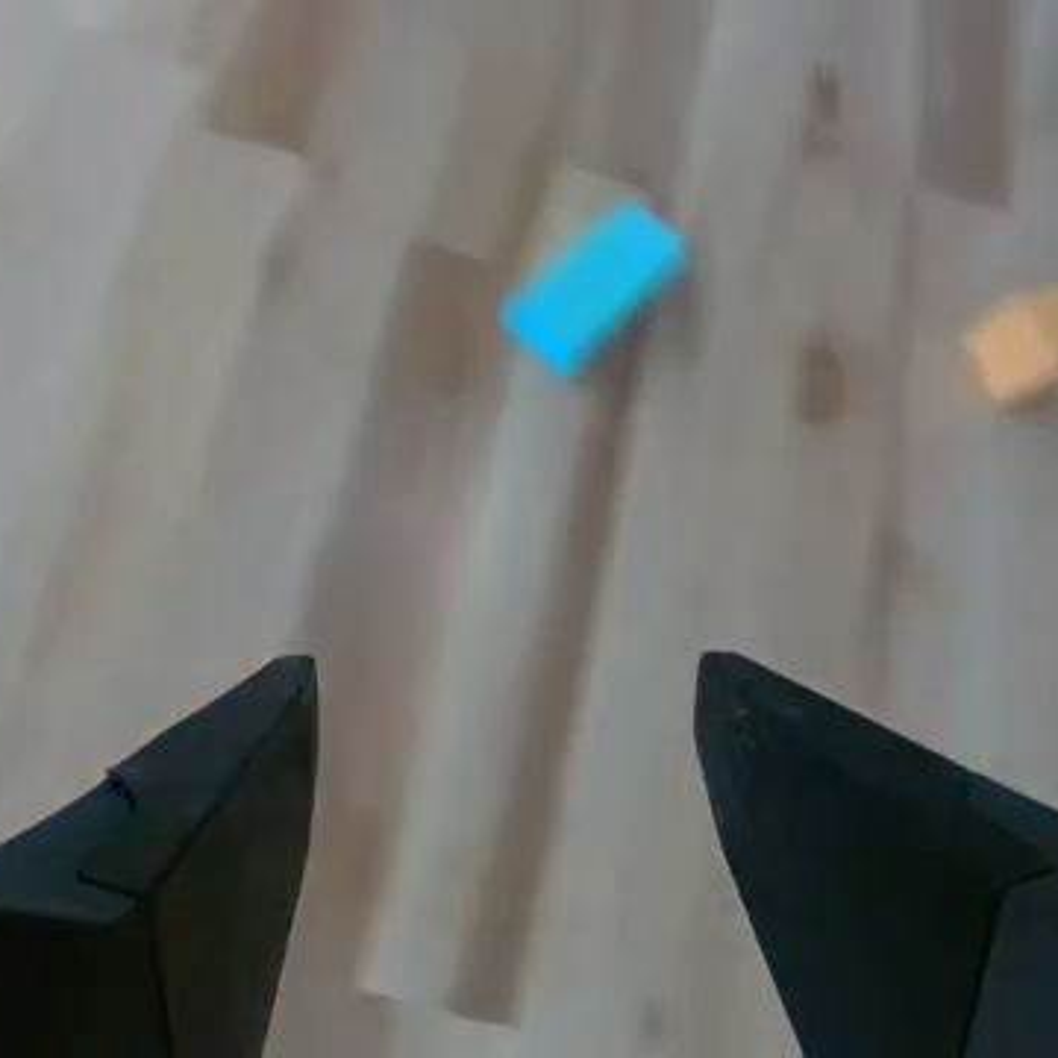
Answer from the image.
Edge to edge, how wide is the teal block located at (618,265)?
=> Roughly 3.2 centimetres.
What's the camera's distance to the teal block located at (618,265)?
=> Roughly 31.4 centimetres.
